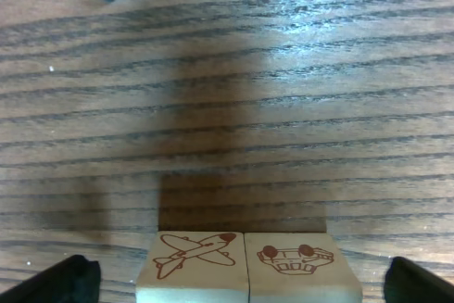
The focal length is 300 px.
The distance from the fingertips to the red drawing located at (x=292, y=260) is 21mm.
